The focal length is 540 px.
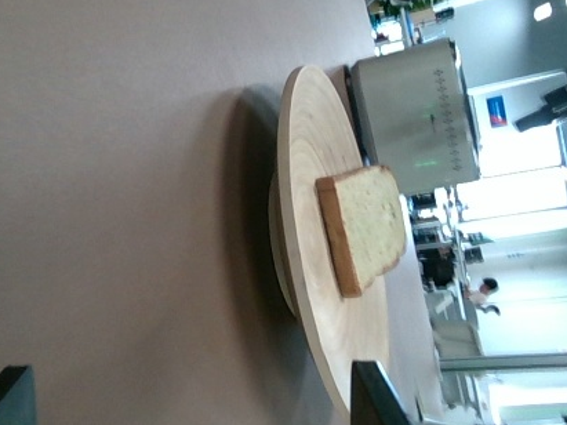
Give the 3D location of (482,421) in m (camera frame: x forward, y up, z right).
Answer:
(1.020, -0.371, 0.351)

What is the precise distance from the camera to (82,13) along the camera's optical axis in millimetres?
223

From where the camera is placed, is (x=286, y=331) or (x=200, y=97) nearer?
(x=200, y=97)

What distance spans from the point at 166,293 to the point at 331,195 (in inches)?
10.53

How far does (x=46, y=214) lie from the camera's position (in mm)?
187

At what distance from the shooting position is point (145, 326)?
0.782ft

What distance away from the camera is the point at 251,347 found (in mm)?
350

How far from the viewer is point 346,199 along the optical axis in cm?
51.5

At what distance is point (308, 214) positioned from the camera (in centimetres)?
47.0

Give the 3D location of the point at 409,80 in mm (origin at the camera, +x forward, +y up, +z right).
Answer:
(867, 212, 200)

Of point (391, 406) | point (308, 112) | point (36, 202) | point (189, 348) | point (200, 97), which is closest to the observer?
point (391, 406)

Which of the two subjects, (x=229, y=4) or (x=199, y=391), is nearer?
(x=199, y=391)

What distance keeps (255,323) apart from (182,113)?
14.8 cm

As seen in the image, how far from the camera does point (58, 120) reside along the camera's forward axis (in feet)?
0.656

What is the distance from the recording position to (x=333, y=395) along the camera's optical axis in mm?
349

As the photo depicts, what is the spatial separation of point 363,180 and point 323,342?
9.84 inches

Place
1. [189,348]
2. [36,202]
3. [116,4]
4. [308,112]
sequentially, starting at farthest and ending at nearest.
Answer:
[308,112] → [189,348] → [116,4] → [36,202]

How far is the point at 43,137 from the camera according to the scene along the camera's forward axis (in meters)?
0.190

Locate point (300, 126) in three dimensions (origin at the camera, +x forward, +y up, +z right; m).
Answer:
(0.436, 0.071, 0.013)

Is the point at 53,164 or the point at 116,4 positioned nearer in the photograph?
the point at 53,164

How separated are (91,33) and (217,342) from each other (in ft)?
0.583

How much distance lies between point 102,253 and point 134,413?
6.7 centimetres

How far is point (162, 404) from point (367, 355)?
0.321 meters
